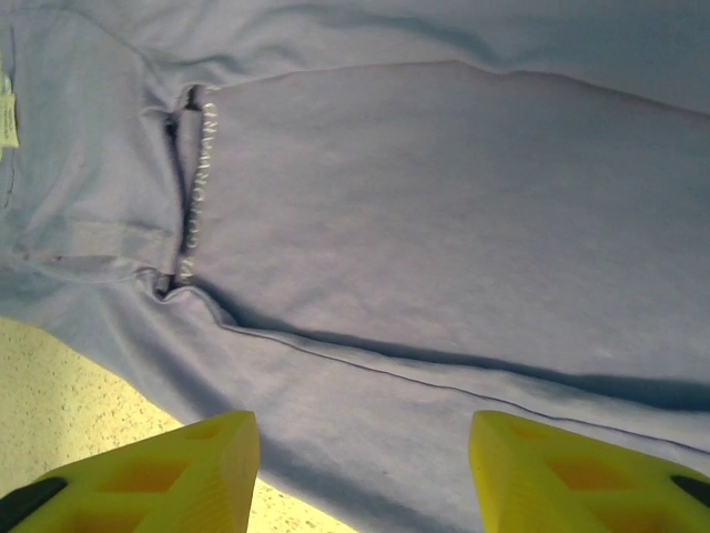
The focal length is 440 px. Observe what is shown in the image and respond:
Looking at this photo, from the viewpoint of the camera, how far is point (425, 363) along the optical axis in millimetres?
181

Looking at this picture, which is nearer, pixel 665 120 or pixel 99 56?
pixel 665 120

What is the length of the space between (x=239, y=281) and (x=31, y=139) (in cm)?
24.1

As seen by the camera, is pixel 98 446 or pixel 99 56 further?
pixel 98 446

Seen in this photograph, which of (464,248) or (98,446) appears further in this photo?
(98,446)

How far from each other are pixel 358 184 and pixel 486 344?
0.085m

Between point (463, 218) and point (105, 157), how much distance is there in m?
0.244

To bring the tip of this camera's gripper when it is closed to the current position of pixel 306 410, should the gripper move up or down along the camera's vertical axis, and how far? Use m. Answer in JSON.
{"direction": "down", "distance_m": 0.035}

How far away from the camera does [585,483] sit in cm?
7.1

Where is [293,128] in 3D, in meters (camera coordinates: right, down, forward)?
(-0.030, -0.068, 0.205)

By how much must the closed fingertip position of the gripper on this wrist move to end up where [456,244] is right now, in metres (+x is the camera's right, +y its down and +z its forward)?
(0.038, -0.045, 0.077)

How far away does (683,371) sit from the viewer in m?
0.136

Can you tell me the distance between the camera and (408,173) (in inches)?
7.00

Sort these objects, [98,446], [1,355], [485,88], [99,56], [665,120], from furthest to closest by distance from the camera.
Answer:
[1,355] → [98,446] → [99,56] → [485,88] → [665,120]

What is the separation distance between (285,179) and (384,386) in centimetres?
10.8

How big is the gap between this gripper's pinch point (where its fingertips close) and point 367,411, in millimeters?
109

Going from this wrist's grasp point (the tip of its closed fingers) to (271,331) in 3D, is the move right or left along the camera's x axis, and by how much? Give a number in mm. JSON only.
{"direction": "left", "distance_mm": 45}

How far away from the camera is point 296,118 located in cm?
20.4

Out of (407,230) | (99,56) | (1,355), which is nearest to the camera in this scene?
(407,230)

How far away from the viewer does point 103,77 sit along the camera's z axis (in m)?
0.279

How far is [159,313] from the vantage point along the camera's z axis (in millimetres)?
269

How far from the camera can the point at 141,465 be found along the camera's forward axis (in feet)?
0.232

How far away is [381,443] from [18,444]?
1.265 feet

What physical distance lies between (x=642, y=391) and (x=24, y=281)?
16.92 inches

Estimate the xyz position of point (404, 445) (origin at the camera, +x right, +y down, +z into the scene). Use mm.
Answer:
(21, 77, 190)

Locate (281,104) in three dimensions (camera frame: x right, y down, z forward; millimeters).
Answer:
(-36, -80, 208)

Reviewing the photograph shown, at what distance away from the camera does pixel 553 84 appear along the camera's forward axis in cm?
14.8
